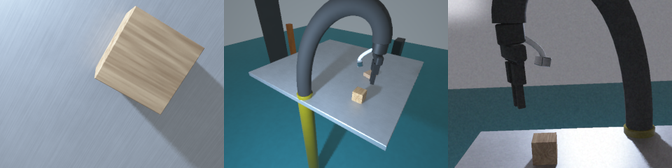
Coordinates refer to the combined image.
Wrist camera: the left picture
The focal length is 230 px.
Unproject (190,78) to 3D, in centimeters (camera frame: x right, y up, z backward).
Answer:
(7.9, 0.5, -23.4)

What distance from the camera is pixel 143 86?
0.569ft

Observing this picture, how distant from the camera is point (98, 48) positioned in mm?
224

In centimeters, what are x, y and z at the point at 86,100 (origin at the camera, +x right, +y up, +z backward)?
(-2.6, -1.7, -23.4)

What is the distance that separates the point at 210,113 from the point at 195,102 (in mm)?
21

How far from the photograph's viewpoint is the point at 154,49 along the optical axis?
168 mm

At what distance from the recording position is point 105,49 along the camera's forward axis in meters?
0.224

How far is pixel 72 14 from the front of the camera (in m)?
0.216

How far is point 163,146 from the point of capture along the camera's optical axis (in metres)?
0.249

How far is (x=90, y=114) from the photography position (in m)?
0.237

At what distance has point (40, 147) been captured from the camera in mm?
243

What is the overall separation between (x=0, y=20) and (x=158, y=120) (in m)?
0.184
